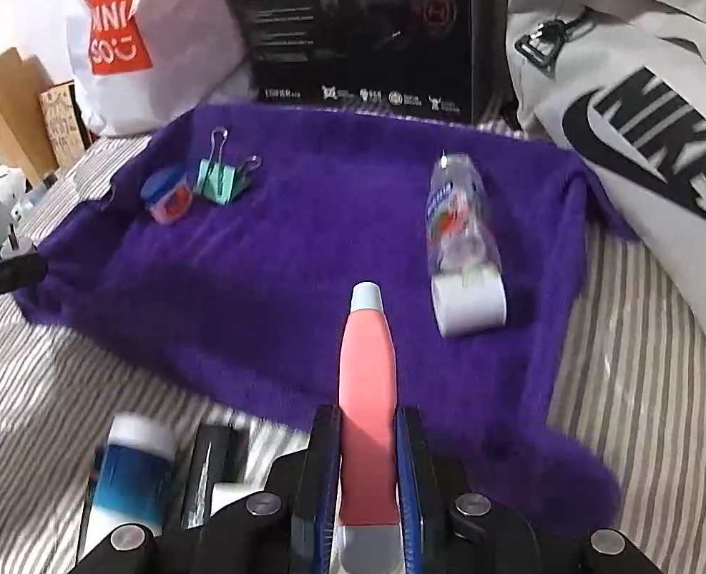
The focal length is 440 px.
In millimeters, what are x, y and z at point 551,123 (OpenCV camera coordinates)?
(129, -109, 254)

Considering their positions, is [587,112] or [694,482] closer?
[694,482]

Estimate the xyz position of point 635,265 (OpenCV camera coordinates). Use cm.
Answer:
(17.2, -1.5, 22.9)

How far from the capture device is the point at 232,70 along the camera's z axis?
38.3 centimetres

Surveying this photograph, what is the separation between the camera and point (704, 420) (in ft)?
0.537

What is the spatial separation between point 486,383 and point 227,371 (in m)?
0.119

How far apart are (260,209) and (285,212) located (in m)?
0.021

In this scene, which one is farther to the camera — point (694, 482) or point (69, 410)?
point (69, 410)

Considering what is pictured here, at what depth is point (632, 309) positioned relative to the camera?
211 mm

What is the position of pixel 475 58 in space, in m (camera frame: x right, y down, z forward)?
(0.091, -0.174, 0.292)

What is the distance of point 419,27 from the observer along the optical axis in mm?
287

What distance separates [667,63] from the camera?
0.163 metres

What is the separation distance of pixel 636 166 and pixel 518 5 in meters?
0.151

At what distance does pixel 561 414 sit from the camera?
185mm

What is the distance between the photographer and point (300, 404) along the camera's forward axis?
0.171m

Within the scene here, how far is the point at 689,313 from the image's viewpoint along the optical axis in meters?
0.202

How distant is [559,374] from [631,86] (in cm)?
15.9

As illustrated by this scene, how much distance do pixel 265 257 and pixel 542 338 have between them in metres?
0.170

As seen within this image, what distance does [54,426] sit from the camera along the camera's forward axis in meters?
0.223

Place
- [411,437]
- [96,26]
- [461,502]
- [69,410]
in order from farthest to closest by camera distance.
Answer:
[96,26] > [69,410] > [411,437] > [461,502]

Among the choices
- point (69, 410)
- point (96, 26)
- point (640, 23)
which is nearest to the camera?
point (640, 23)

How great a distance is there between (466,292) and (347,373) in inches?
3.81

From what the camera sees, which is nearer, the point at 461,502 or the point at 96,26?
the point at 461,502
